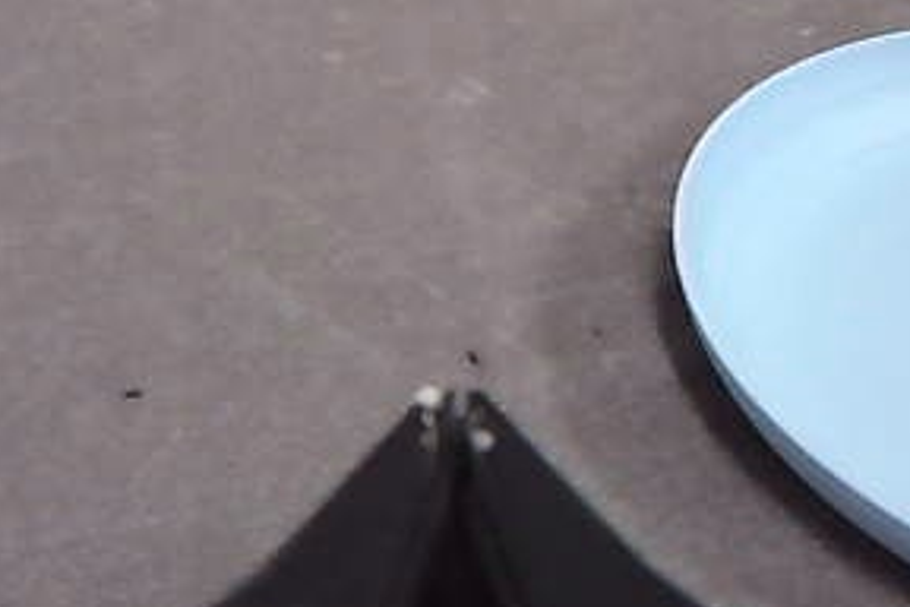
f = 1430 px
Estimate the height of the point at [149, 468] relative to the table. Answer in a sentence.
It's 0mm up.
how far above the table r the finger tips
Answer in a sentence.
I'd estimate 117mm.
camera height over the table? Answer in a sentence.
The camera is at 215mm.
